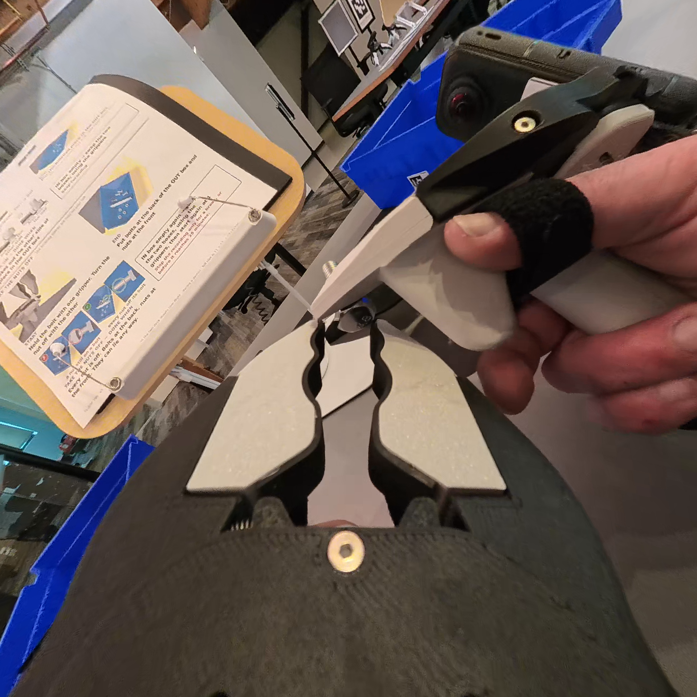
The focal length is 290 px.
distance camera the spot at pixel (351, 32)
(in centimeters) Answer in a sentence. The spot at pixel (351, 32) has a depth from the camera of 281.2 centimeters.
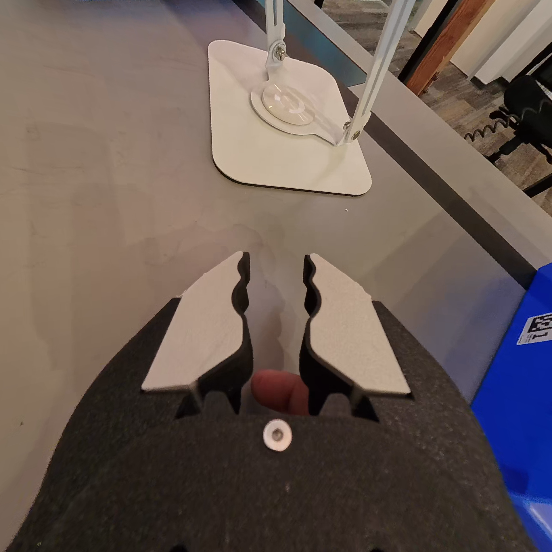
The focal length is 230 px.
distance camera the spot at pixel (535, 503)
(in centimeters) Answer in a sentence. The spot at pixel (535, 503) has a depth from the camera of 10.5 centimeters.
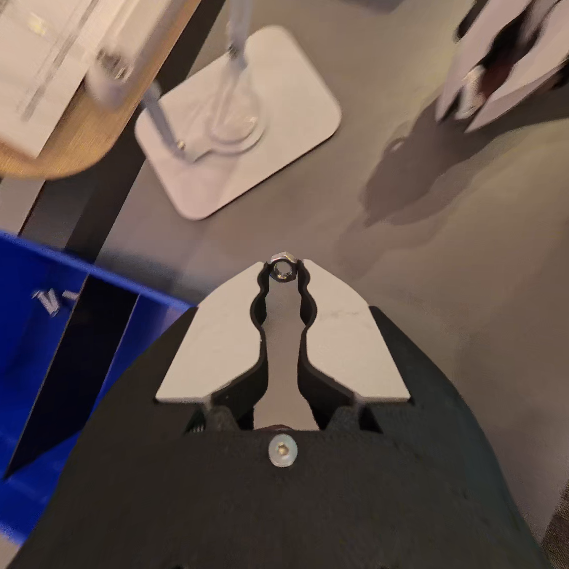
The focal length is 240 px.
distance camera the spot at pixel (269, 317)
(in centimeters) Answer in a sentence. The spot at pixel (269, 317) has a depth from the camera of 27.8 centimeters.
